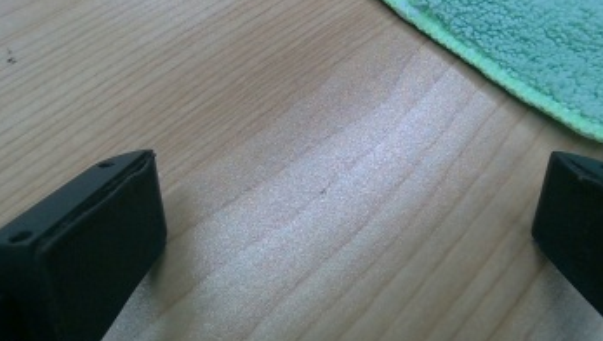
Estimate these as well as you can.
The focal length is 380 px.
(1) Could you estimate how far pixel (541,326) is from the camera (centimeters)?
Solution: 8.6 cm.
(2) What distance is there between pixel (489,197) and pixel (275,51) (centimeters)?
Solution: 7.7 cm.
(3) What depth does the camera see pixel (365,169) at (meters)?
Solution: 0.103 m.
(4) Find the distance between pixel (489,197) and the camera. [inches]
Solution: 3.9 in.
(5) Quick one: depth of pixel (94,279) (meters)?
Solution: 0.065 m.
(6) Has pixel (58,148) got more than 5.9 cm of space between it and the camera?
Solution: Yes.
